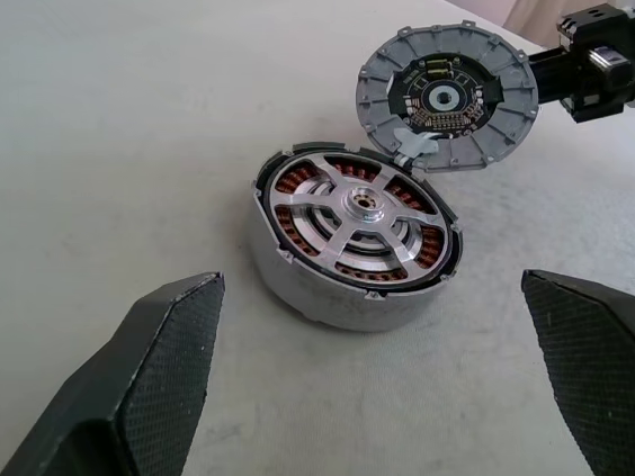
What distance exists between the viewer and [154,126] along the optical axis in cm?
22.6

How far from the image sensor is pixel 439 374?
0.553ft

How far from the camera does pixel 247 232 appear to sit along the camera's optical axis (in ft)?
0.615

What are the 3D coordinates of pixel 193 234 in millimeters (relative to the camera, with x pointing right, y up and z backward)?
(-50, 1, -180)

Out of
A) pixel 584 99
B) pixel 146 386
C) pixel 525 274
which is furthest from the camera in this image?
pixel 584 99

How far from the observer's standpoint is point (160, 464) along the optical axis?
2.60 inches

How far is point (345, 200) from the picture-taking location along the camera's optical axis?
18.7cm

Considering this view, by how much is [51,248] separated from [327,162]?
115 mm

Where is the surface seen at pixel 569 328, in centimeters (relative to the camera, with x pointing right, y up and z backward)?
(4.7, -1.7, -8.1)

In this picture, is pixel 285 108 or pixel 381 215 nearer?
pixel 381 215

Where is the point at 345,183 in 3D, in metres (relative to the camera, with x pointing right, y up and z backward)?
(0.012, 0.024, -0.195)

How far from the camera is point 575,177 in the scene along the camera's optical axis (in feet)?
1.047

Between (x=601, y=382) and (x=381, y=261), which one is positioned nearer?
(x=601, y=382)

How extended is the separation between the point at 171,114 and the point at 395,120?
118mm

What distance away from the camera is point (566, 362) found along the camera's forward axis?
0.266 ft

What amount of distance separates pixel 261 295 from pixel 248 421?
49 mm

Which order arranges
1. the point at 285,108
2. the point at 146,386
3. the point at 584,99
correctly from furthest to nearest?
the point at 285,108
the point at 584,99
the point at 146,386

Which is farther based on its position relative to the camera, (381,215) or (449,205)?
(449,205)

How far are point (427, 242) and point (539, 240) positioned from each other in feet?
0.327

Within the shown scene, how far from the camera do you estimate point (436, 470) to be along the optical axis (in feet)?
0.462

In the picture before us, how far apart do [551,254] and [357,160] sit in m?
0.123

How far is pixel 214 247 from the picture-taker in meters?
0.179

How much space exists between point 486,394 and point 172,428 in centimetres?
13.3
